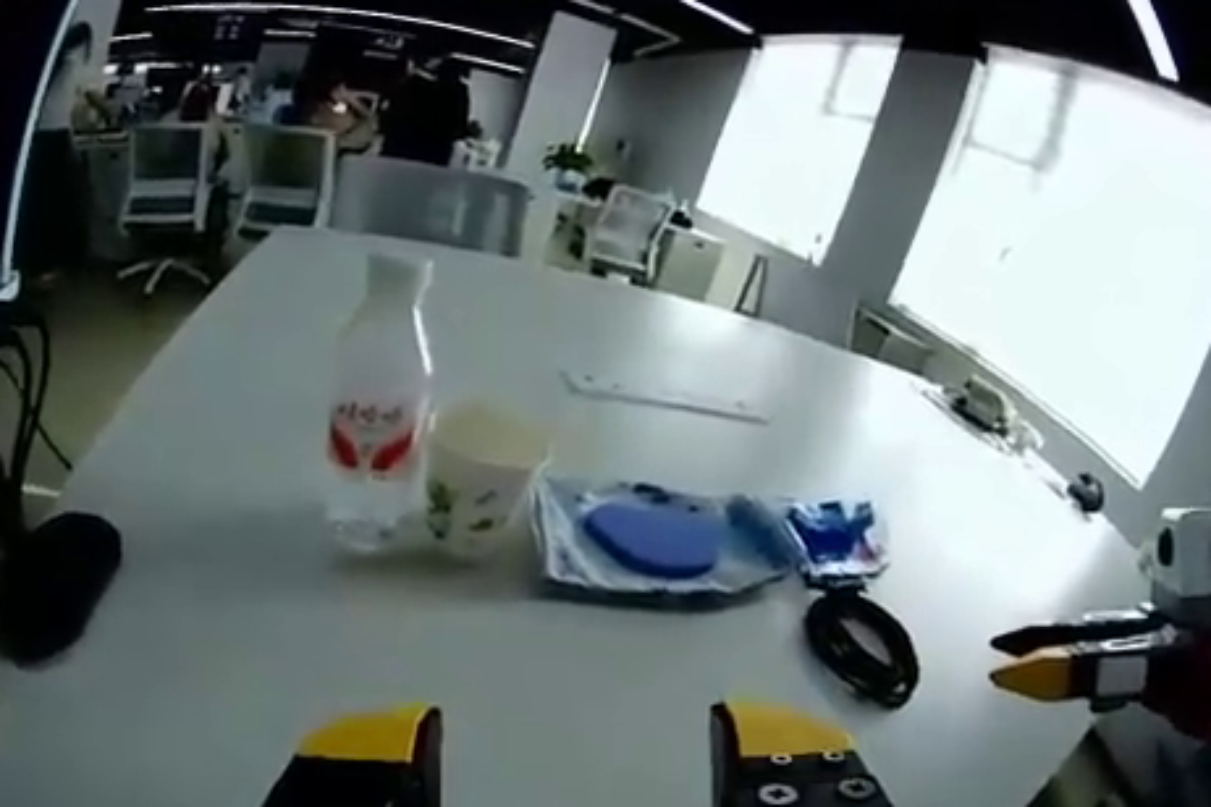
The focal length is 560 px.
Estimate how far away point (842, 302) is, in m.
1.710
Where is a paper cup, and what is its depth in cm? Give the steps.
Pixel: (488, 457)
Endpoints: (439, 544), (504, 413)
Size in pixels = sqrt((504 - 439)^2 + (544 - 413)^2) = 146 px
True size ≈ 9.0 cm
Depth = focal length * true size / size in pixels = 560 * 9.0 / 146 = 34.5 cm
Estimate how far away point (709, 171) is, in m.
4.172
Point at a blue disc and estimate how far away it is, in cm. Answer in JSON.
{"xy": [674, 543], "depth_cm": 40.0}
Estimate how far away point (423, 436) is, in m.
0.292
